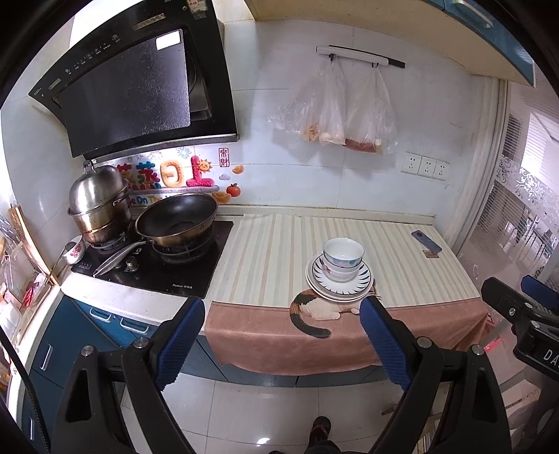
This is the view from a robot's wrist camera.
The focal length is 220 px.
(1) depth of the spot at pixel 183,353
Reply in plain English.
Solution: From where the picture was taken, the spot at pixel 183,353 is about 8.4 cm away.
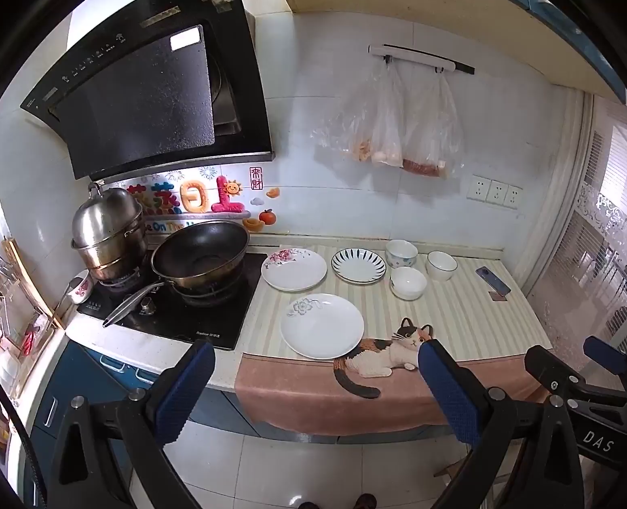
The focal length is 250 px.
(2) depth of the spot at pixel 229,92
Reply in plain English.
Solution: From where the picture was taken, the spot at pixel 229,92 is about 51.9 cm away.
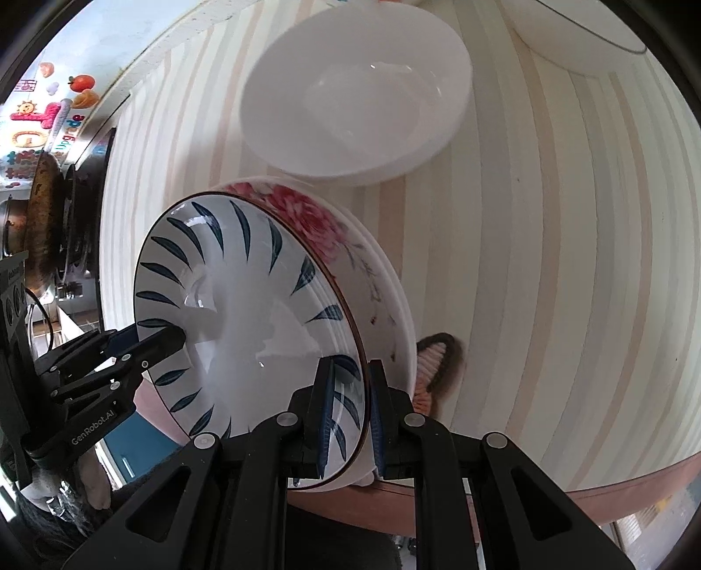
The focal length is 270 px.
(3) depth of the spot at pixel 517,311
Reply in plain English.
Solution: From where the picture was taken, the spot at pixel 517,311 is about 13.6 cm away.
